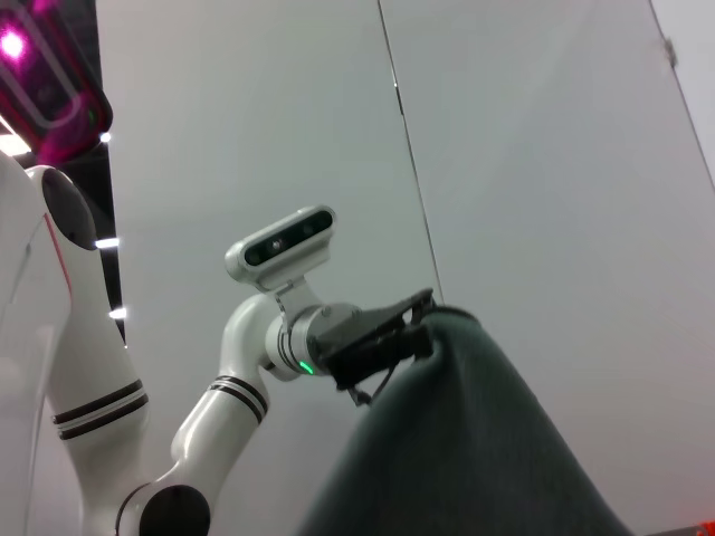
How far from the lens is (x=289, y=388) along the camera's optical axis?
81.3cm

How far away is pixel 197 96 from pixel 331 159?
0.204 meters

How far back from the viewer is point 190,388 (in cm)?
80.9

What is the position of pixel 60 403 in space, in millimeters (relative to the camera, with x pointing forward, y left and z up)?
(525, 234, -103)

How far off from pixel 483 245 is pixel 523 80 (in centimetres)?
25.2

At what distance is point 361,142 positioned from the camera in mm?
915

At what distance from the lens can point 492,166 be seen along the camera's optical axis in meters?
0.910

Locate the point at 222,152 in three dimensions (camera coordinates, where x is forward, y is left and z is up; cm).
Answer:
(90.4, 18.9, 15.7)

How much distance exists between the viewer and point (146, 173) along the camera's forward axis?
35.11 inches

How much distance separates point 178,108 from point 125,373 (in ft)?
1.582

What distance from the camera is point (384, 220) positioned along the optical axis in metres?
0.883

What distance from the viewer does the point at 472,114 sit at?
0.932 meters

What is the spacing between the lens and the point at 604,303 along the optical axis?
2.819 ft

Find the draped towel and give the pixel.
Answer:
[468, 447]

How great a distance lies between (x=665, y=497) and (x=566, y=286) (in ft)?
0.883
